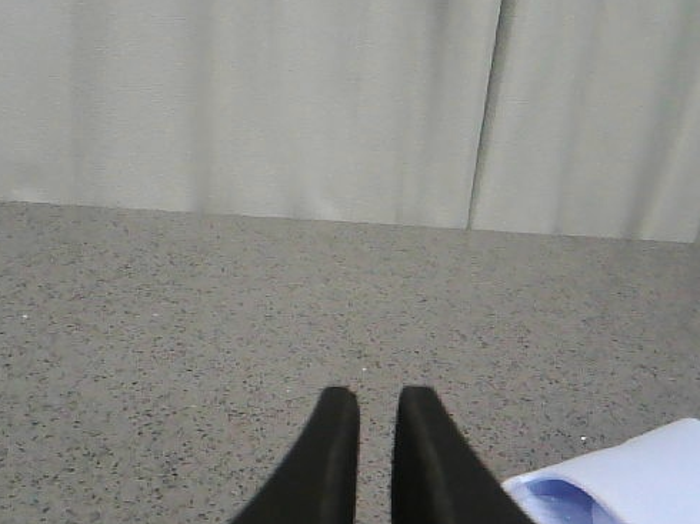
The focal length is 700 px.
Given 700 millimeters, is the point at x=159, y=521 nearer the camera than that?
=> yes
depth check: the point at x=507, y=500 vs the point at x=499, y=113, which is farther
=> the point at x=499, y=113
Checking: how far is the point at x=175, y=19 from my camera right now (millimetres)?
=> 565 millimeters
How much extra distance from the camera does the point at x=229, y=150 have compared with the point at x=75, y=250 (millimetres)?
=> 113 millimeters
